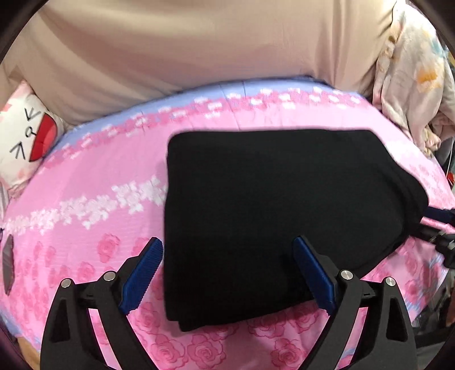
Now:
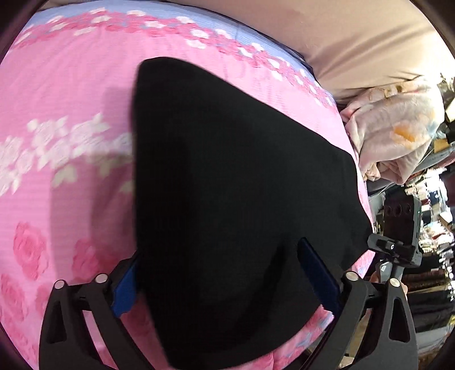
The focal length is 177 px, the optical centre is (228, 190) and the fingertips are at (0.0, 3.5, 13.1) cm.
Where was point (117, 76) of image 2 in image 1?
[161, 153]
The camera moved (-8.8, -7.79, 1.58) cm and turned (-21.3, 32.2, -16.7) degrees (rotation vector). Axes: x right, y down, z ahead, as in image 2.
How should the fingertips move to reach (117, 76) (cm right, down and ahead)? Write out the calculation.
In image 1: (161, 153)
Lens distortion: too large to triangulate
Depth ≈ 13.2 cm
Right of the camera ≈ -12.0 cm
Down from the camera ≈ -12.3 cm
From the fingertips = (right, down, depth) - fingertips = (-12.0, -12.3, 13.2) - (0.0, 3.5, 13.1) = (-12.0, -15.8, 0.1) cm
If I closed now, would that point be between the fingertips? no
